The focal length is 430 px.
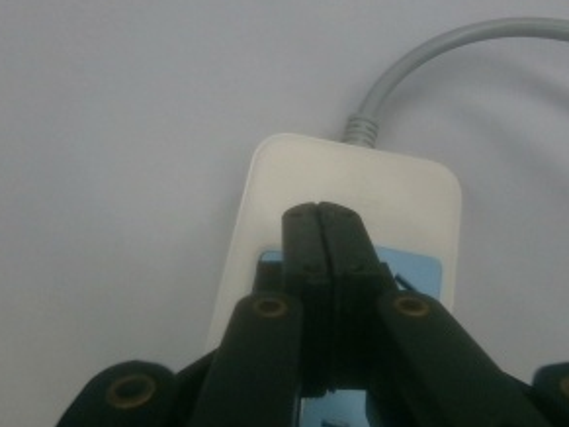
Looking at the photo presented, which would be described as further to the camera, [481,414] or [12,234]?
[12,234]

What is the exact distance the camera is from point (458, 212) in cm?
13.9

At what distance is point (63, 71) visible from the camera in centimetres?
18.1

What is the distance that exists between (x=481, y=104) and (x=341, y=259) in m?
0.14

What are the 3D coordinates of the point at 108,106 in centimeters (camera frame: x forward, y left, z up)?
(17.8, 7.4, 4.5)

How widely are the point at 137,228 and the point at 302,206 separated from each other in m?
0.07

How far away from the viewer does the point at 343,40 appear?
191 millimetres

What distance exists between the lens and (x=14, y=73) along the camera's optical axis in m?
0.18

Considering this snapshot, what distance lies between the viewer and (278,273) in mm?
89

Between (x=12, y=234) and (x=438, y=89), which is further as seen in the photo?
(x=438, y=89)

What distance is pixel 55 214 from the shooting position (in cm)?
16.4

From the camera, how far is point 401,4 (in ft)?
0.65

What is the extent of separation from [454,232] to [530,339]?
58 millimetres

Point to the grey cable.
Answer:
[456,42]

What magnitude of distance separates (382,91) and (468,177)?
51mm

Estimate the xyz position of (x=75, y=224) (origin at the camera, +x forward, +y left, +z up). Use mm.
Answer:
(163, 81, -4)

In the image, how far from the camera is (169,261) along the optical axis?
0.528ft

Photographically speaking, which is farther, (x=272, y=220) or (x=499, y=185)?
(x=499, y=185)
